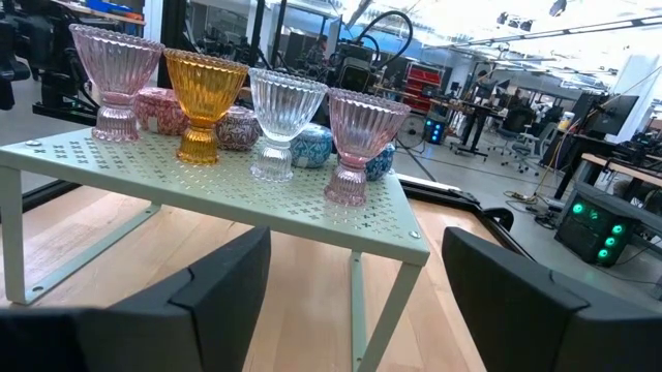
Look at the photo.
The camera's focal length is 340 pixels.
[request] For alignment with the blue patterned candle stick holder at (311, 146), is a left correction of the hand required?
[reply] Yes.
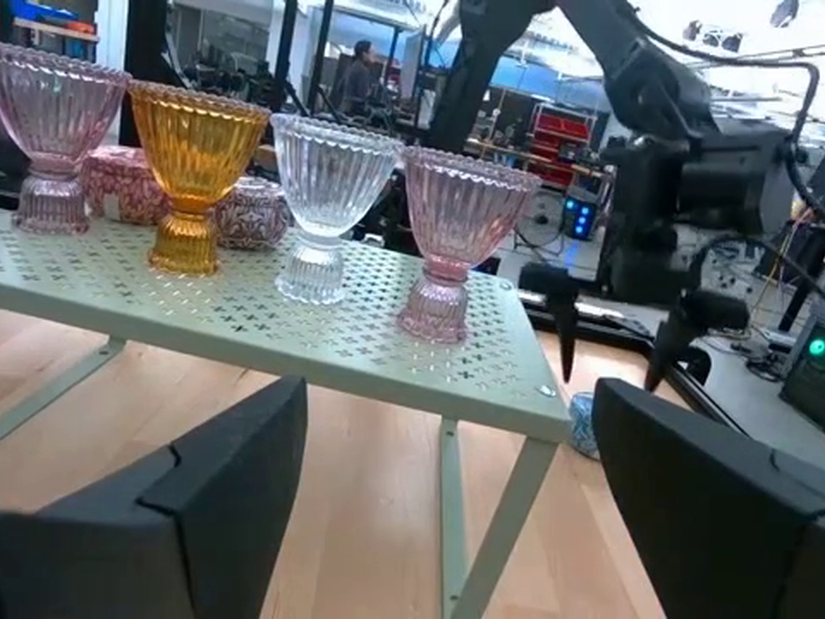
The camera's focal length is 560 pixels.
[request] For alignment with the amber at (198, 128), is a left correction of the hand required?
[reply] Yes.
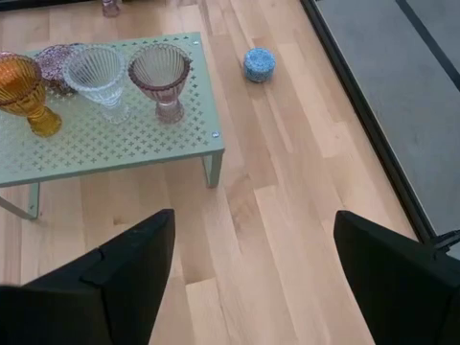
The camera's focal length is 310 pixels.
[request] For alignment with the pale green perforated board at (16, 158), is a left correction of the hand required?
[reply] Yes.
